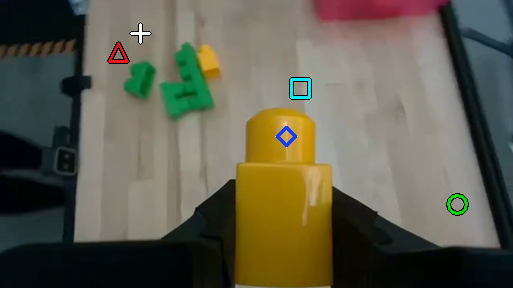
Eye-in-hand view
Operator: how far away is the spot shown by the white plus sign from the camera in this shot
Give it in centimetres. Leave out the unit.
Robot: 53
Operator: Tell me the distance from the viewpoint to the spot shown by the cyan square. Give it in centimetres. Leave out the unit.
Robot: 50
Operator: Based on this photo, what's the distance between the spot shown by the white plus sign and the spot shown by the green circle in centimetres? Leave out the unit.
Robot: 68
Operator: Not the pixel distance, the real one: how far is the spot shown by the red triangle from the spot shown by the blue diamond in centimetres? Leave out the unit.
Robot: 55
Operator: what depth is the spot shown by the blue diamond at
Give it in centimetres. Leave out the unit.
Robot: 9
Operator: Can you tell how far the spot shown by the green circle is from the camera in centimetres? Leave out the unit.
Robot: 45
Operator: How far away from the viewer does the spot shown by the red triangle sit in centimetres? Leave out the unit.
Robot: 52
